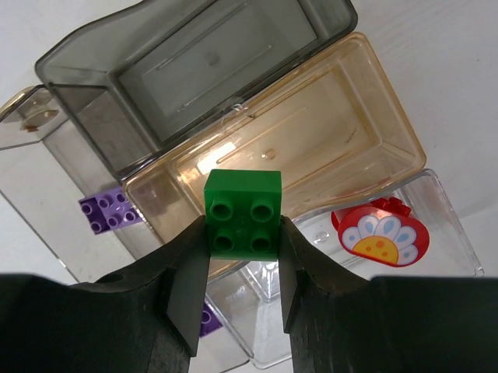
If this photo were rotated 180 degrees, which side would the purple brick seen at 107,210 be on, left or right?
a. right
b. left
a
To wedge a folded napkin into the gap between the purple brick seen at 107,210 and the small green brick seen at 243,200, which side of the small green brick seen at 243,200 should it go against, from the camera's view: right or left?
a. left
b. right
a
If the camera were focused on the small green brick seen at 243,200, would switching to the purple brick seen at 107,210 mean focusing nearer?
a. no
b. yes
a
